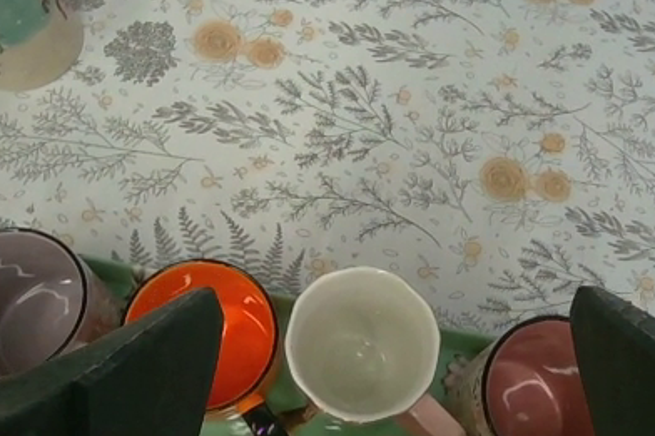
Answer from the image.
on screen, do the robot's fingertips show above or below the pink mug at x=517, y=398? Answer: The robot's fingertips appear above the pink mug at x=517, y=398 in the camera image.
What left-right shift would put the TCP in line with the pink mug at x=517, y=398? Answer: Should be 8.4cm right.
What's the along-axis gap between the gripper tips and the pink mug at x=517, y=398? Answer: Approximately 11.6cm.
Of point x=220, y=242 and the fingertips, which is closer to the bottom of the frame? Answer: The fingertips are nearer the bottom of the frame than point x=220, y=242.
